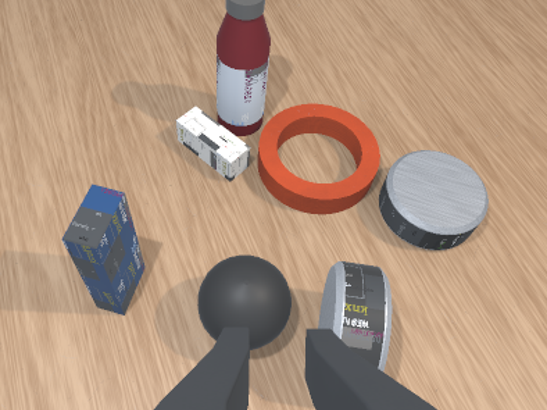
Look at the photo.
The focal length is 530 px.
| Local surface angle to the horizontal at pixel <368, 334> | 26 deg |
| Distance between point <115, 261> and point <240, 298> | 8.6 centimetres |
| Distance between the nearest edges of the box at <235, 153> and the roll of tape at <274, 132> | 0.8 centimetres |
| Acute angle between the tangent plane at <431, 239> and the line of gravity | 1 deg |
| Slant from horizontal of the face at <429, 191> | 0 deg |
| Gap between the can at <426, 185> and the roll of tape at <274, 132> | 0.9 centimetres |
